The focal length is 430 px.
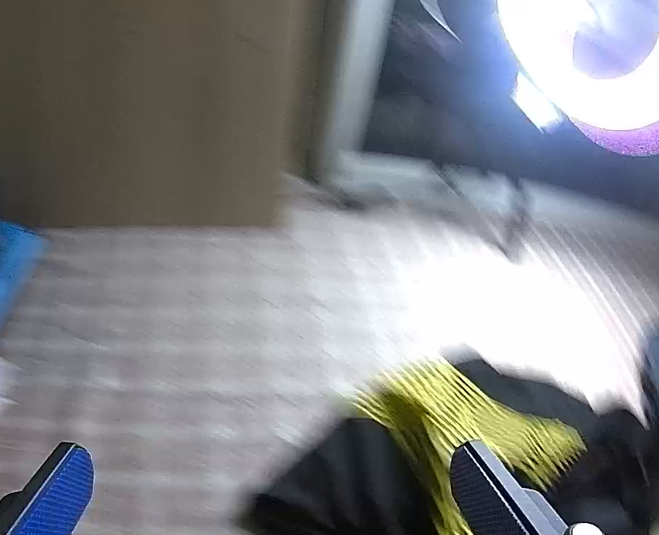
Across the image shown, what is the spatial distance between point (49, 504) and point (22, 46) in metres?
0.404

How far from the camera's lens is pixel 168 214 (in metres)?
0.431

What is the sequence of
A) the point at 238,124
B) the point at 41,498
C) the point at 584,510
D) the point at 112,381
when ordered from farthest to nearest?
the point at 238,124 → the point at 112,381 → the point at 584,510 → the point at 41,498

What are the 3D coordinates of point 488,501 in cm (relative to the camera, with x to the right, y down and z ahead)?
(3.9, 5.3, 8.6)

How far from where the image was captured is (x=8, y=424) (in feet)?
0.767

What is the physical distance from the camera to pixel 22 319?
305 millimetres

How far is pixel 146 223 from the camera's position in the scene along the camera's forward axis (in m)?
0.430

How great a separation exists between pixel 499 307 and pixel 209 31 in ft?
1.337

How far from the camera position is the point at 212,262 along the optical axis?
0.414 metres

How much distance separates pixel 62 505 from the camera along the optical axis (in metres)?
0.077

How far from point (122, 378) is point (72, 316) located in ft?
0.276

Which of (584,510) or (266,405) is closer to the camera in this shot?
(584,510)

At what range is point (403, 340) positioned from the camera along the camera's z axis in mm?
389

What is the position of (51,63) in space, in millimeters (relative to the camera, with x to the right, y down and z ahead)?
(-245, -199, 307)

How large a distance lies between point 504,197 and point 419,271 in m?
0.304

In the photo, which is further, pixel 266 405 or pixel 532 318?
pixel 532 318

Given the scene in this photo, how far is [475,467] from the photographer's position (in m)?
0.096
